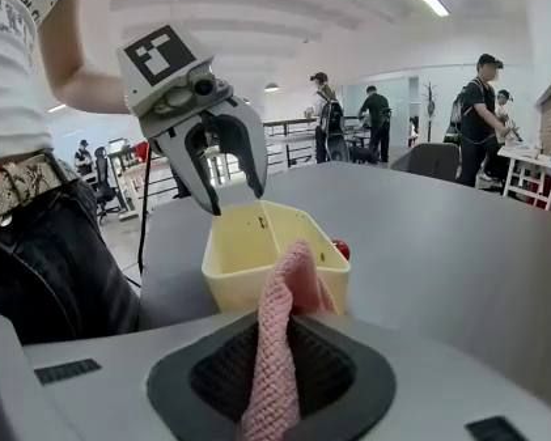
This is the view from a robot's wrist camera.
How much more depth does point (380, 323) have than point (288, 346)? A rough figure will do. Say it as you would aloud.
nine centimetres

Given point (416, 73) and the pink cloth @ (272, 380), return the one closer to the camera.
the pink cloth @ (272, 380)

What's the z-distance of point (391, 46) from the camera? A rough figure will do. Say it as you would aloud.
three hundred twenty-one centimetres

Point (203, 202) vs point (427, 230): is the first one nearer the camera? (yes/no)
yes

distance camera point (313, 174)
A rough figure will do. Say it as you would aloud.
seventy-three centimetres

